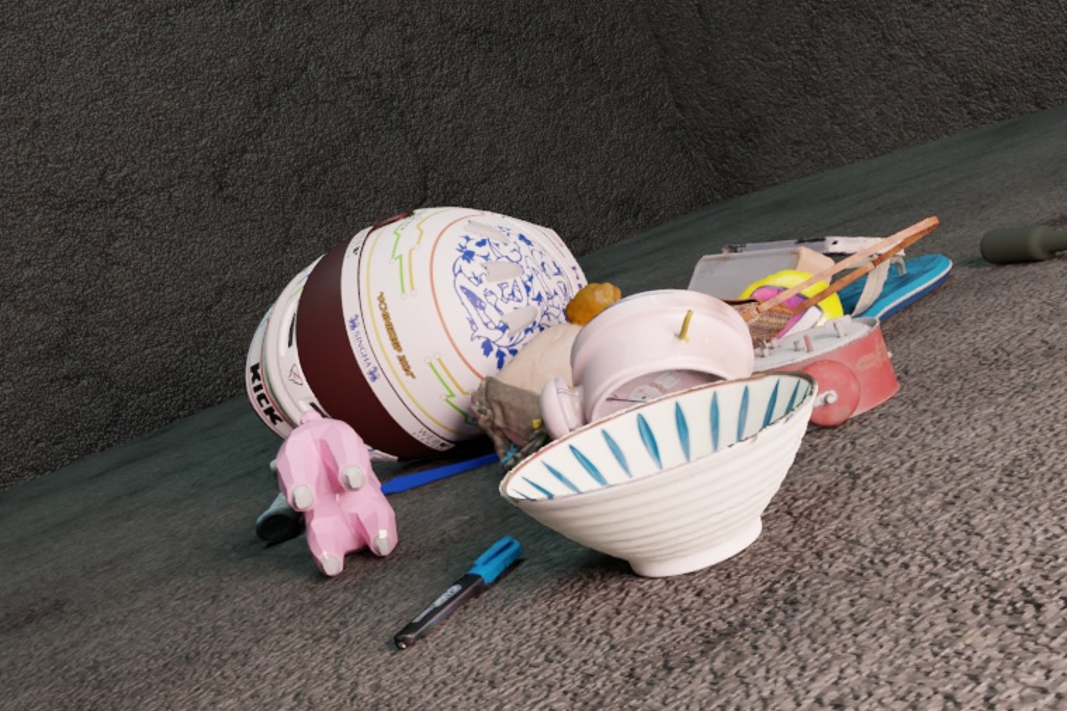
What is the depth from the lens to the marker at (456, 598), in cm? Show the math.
Edge pixels: (396, 648), (518, 541)
Actual size across the line of sight ≈ 9.4 cm
Size in the image = sqrt((518 - 396)^2 + (648 - 541)^2) = 162 px
Focal length ≈ 1290 px
Depth = focal length * actual size / size in the image = 1290 * 9.4 / 162 = 74.9 cm
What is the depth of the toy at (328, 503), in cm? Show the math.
Edge pixels: (315, 411), (374, 554)
Actual size across the line of sight ≈ 11.7 cm
Size in the image = sqrt((374 - 315)^2 + (554 - 411)^2) = 155 px
Depth = focal length * actual size / size in the image = 1290 * 11.7 / 155 = 97.4 cm
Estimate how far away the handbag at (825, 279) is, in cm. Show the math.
Edge pixels: (740, 315), (938, 224)
Actual size across the line of sight ≈ 15.6 cm
Size in the image = sqrt((938 - 740)^2 + (315 - 224)^2) = 218 px
Depth = focal length * actual size / size in the image = 1290 * 15.6 / 218 = 92.3 cm
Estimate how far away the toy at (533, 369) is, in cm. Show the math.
Edge pixels: (476, 424), (620, 289)
Actual size across the line of sight ≈ 16.1 cm
Size in the image = sqrt((620 - 476)^2 + (424 - 289)^2) = 197 px
Depth = focal length * actual size / size in the image = 1290 * 16.1 / 197 = 105.4 cm
